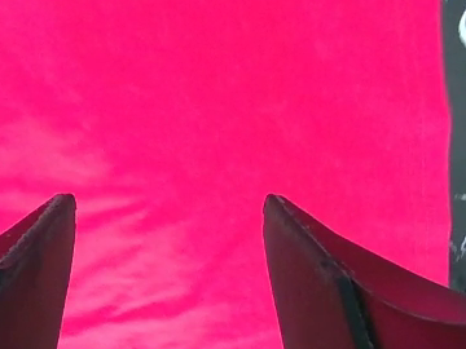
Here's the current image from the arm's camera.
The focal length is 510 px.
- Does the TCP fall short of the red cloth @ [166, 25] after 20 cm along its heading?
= no
